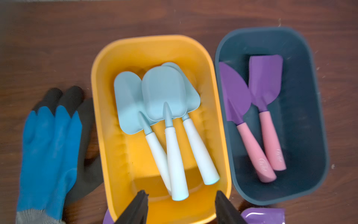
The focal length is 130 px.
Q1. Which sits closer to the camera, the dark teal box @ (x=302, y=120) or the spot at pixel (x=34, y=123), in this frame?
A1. Of the dark teal box @ (x=302, y=120) and the spot at pixel (x=34, y=123), the shallower in depth is the spot at pixel (x=34, y=123).

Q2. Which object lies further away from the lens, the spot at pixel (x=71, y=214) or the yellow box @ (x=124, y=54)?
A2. Comparing the yellow box @ (x=124, y=54) and the spot at pixel (x=71, y=214), the more distant object is the spot at pixel (x=71, y=214).

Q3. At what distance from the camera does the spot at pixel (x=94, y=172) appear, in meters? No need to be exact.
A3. The spot at pixel (x=94, y=172) sits 0.20 meters from the camera.

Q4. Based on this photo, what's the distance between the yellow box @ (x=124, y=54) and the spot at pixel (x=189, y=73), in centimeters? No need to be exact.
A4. The 3D distance between the yellow box @ (x=124, y=54) and the spot at pixel (x=189, y=73) comes to 11 centimeters.

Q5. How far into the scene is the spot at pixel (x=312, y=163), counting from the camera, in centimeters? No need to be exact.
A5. From where the picture was taken, the spot at pixel (x=312, y=163) is about 22 centimeters away.

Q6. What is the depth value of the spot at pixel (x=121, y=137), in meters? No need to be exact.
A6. From the lens, the spot at pixel (x=121, y=137) is about 0.21 meters away.

